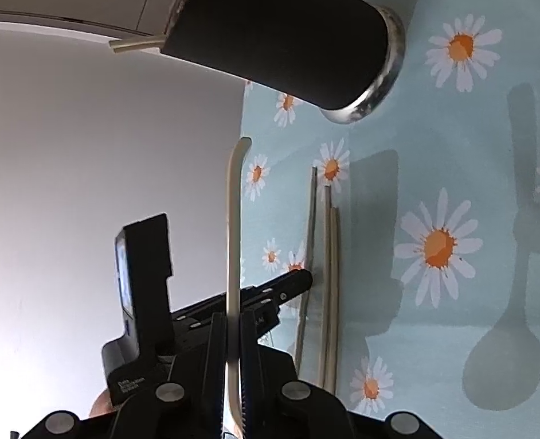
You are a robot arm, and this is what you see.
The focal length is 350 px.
Prompt: How far into the scene is pixel [210, 432], counting from the camera?
a) 4.0 cm b) 6.7 cm
Response: b

Prompt: Now determine: pixel [59, 109] or pixel [386, 70], which is farther from the camera?
a) pixel [386, 70] b) pixel [59, 109]
Response: b

Prompt: How far does the camera sit from pixel [74, 279]?
a) 70.9 cm b) 123.2 cm
Response: b

Prompt: Distance between pixel [210, 432] and pixel [74, 279] please
a) 140.4 cm b) 295.3 cm
Response: a

